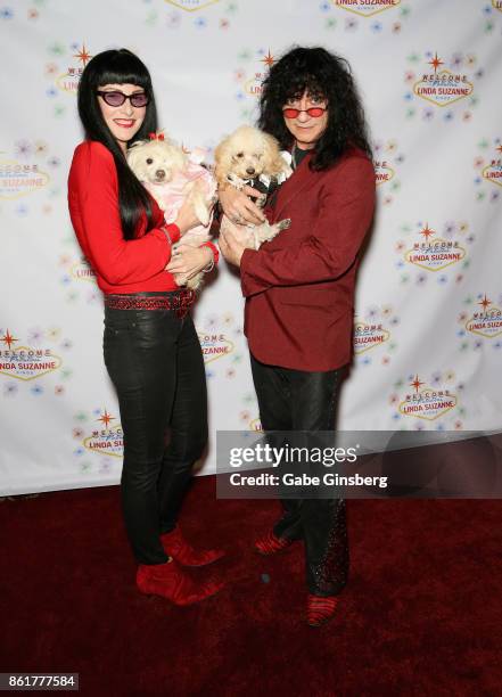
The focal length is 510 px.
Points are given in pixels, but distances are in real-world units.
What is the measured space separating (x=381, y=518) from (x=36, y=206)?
7.38 ft

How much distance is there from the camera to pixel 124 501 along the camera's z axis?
1.88 meters

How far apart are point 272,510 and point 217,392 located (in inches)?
29.3

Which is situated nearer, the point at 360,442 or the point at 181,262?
the point at 181,262

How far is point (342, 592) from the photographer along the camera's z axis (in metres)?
2.06

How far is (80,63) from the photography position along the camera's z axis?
233 centimetres

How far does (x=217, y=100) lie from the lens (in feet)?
8.27

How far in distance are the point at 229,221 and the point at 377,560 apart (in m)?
1.56

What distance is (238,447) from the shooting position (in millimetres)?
3143

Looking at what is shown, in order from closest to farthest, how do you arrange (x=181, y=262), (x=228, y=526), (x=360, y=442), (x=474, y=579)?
(x=181, y=262) < (x=474, y=579) < (x=228, y=526) < (x=360, y=442)

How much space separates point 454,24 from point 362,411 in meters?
2.17

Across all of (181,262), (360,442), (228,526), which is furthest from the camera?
(360,442)

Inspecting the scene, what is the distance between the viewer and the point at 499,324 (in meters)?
3.24

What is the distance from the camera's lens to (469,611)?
1949mm

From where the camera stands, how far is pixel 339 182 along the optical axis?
163cm

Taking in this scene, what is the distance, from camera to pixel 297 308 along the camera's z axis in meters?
1.78

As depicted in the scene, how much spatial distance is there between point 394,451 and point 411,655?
1.56 m

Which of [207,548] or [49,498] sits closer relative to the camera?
[207,548]

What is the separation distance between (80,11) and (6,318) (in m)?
1.46

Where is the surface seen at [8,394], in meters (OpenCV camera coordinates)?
(-1.27, 0.24, 2.71)

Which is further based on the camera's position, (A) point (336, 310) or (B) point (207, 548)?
(B) point (207, 548)

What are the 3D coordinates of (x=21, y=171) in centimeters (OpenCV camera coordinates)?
(-108, -83, 242)

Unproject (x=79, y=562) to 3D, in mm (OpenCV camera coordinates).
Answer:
(-764, 948, 2285)
